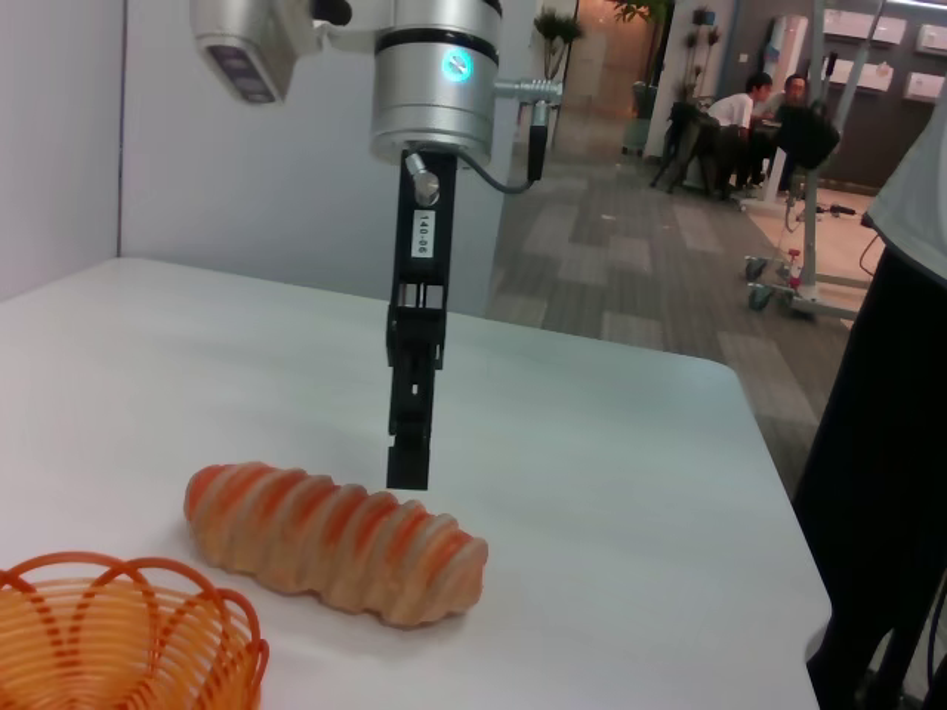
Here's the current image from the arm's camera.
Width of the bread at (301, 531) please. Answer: 5.0 cm
